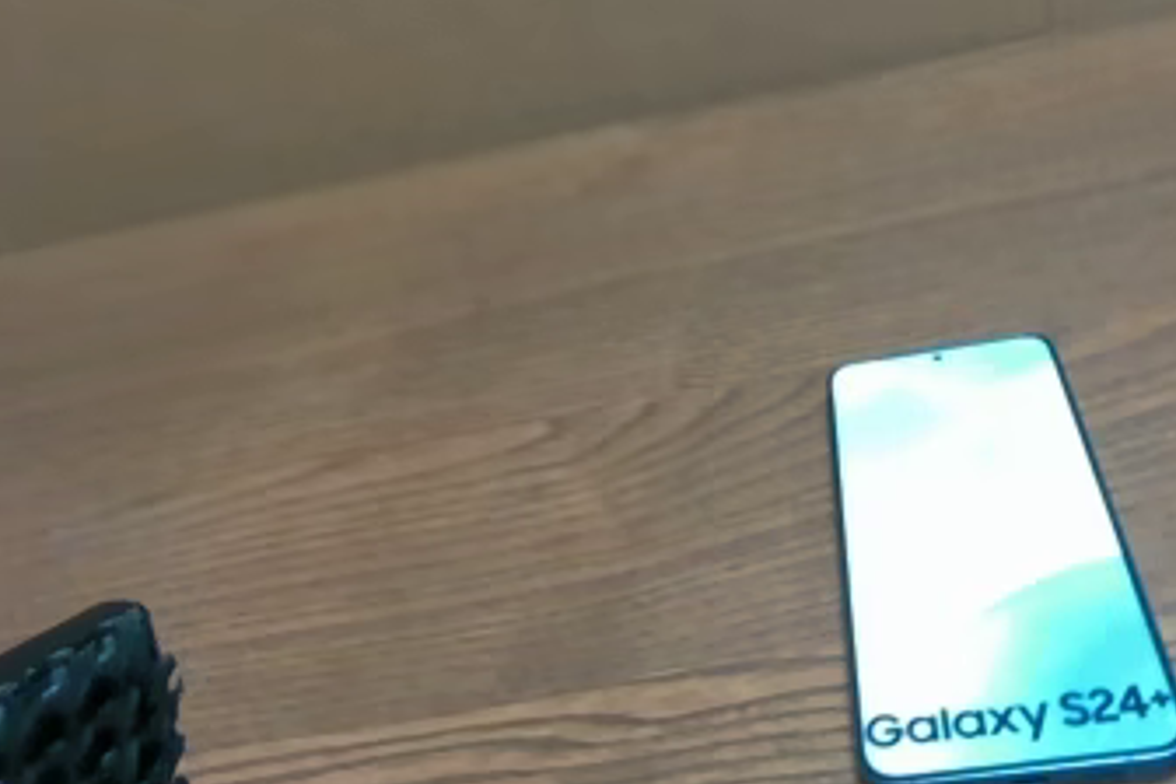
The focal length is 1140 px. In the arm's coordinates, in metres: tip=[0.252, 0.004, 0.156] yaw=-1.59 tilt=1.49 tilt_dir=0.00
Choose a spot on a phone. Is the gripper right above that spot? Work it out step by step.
Phone: at (1013, 670)
Spot straight below the gripper: below the picture
Gap right in the picture ≈ 0.043 m
Gap up in the picture ≈ 0.121 m
Picture right, in the arm's axes = (cos(yaw), sin(yaw)) = (cos(-1.59), sin(-1.59)) = (-0.019, -1.000)
Picture up, in the arm's axes = (-sin(yaw), cos(yaw)) = (1.000, -0.019)
Move = gap right * picture right + gap up * picture up = 0.043 * (-0.019, -1.000) + 0.121 * (1.000, -0.019) = (0.120, -0.045) m
Target = tip + move = (0.252, 0.004) + (0.120, -0.045) = (0.372, -0.041) m
Length of the move = sqrt(0.120^2 + (-0.045)^2) = 0.128 m
Lined up (within 0.02 m)? 0.128 >= 0.02, so no
